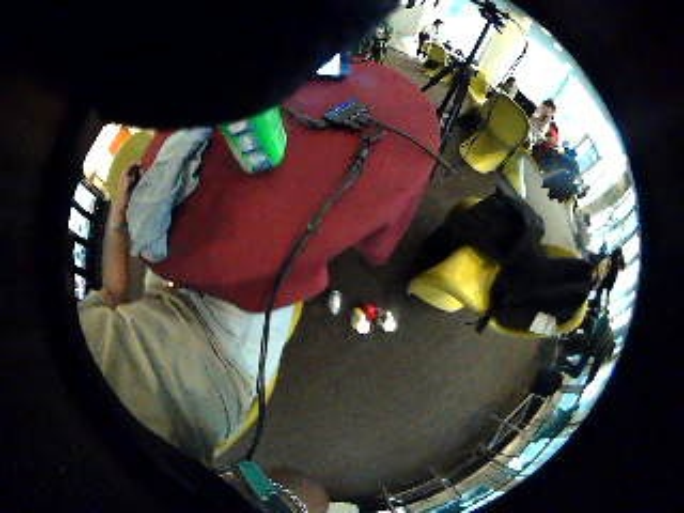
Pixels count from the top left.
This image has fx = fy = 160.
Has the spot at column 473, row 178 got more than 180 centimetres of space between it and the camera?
no
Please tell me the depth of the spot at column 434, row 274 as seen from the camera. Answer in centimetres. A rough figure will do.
About 59 centimetres.
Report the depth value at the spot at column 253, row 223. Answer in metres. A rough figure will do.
It's 0.19 metres away.
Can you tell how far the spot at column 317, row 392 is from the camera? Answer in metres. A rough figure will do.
0.81 metres, roughly.
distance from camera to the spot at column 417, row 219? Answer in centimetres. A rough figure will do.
Depth: 109 centimetres.
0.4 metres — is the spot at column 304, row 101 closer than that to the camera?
yes
